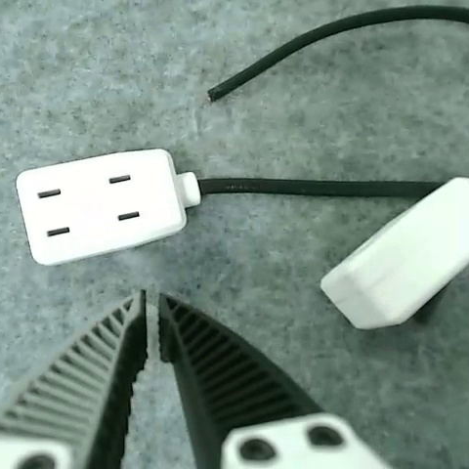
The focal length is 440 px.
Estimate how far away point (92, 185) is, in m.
0.14
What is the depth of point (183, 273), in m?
0.15
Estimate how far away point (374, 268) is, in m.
0.12
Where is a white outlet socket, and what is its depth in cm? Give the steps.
Location: (100, 205)
Opposite edges: (24, 221), (196, 183)
Span in pixels = sqrt((196 - 24)^2 + (221 - 183)^2) = 176 px
Actual span ≈ 5.6 cm
Depth = focal length * actual span / span in pixels = 440 * 5.6 / 176 = 14.0 cm
